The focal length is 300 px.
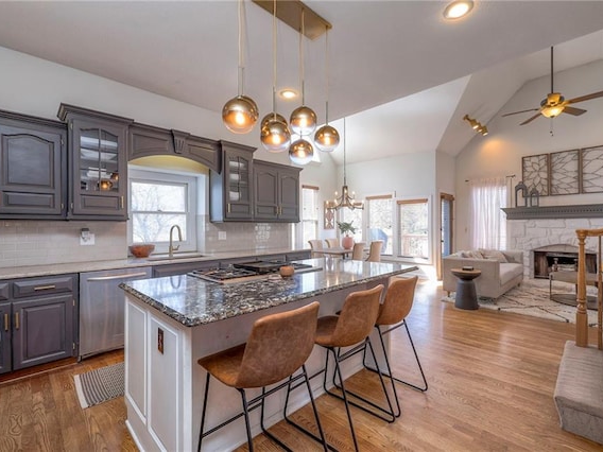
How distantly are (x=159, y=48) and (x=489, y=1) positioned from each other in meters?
2.75

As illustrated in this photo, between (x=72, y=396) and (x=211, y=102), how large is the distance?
3435 mm

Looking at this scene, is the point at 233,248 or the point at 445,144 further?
the point at 445,144

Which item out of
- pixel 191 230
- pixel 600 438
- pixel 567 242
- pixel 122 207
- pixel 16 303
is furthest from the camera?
pixel 567 242

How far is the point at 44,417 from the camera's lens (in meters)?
2.10

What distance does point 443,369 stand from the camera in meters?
2.69

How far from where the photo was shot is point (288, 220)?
5065 millimetres

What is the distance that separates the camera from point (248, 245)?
4.85 meters

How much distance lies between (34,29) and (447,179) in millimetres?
7774

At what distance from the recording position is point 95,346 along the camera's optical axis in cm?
292

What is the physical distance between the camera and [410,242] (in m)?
7.63

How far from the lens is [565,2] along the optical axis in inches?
84.2

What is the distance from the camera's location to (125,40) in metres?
2.73

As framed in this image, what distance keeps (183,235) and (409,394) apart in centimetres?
344

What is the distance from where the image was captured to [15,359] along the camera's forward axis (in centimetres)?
254

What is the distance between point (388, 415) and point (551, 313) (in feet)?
12.1

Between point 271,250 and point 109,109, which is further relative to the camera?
point 271,250

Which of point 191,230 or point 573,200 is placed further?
point 573,200

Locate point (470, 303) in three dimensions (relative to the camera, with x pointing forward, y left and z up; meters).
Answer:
(4.52, -2.59, -1.19)

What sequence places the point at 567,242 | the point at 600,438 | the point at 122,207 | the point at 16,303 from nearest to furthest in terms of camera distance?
the point at 600,438 → the point at 16,303 → the point at 122,207 → the point at 567,242

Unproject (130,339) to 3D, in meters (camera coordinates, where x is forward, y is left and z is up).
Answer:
(1.95, 1.08, -0.71)

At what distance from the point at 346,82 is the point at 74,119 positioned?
2794 mm

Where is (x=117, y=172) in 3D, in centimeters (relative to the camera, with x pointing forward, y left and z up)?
(328, 196, 57)
